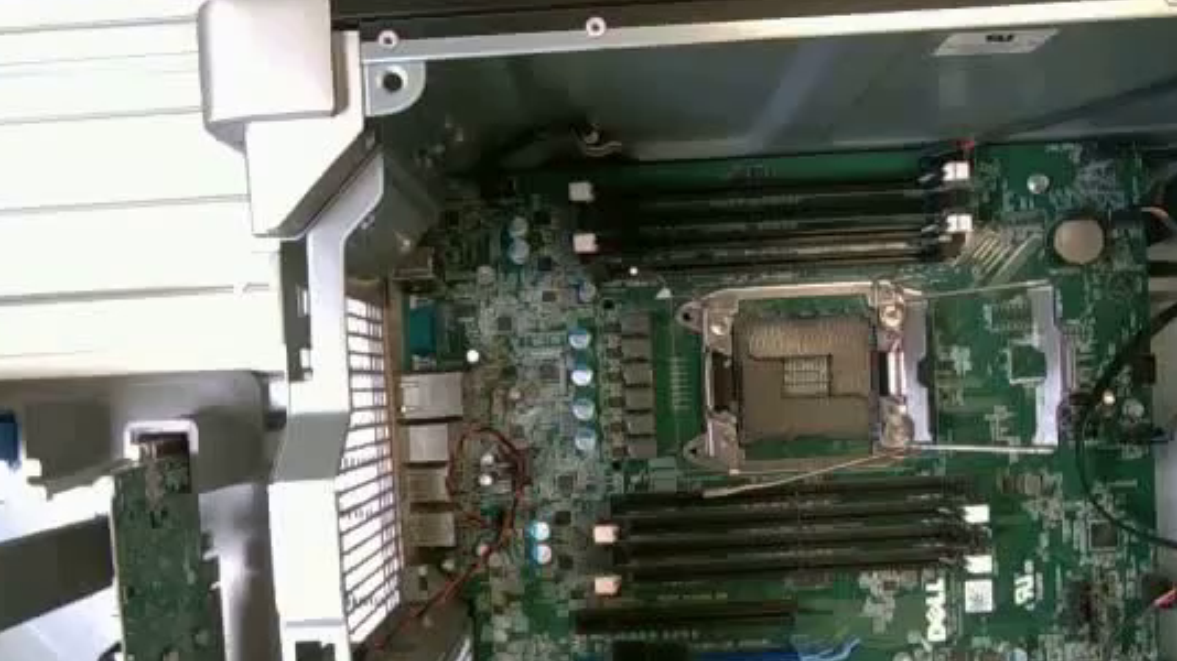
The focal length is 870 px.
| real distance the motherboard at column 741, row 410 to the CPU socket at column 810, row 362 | 0.034 m |
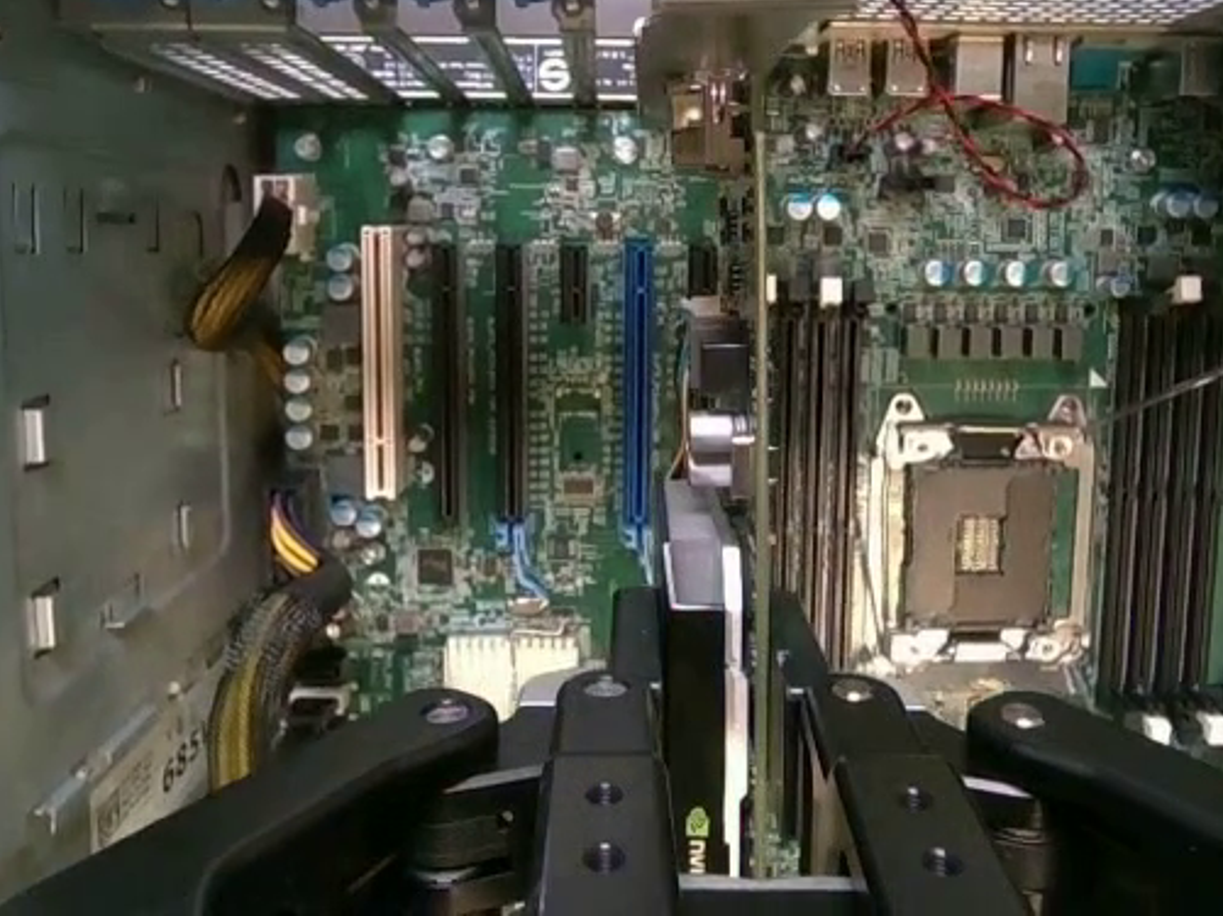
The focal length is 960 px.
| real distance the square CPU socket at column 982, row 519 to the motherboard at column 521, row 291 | 0.170 m |
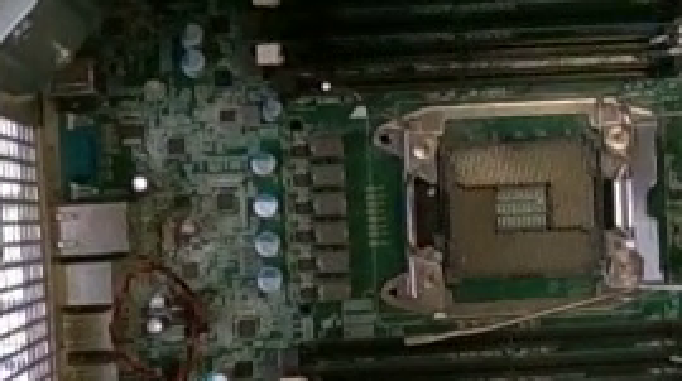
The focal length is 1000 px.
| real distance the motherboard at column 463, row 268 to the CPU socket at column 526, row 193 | 0.035 m |
